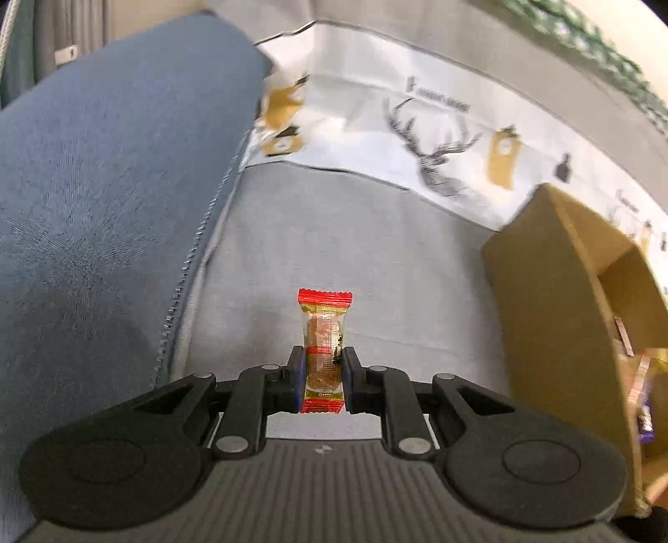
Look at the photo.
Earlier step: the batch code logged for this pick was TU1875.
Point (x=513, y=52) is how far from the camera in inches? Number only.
14.2
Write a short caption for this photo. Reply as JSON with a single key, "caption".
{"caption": "A robot gripper lined up with a small wrapped snack on grey fabric, beside an open cardboard box"}
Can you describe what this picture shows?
A black two-fingered gripper is positioned at a small red-ended wrapped snack on grey fabric, with a blue cushion on the left, an open cardboard box on the right and a white cloth printed with a deer behind.
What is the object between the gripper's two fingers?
A small wrapped snack with red ends
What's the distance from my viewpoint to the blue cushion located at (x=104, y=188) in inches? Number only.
4.7
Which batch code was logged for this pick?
TU1875
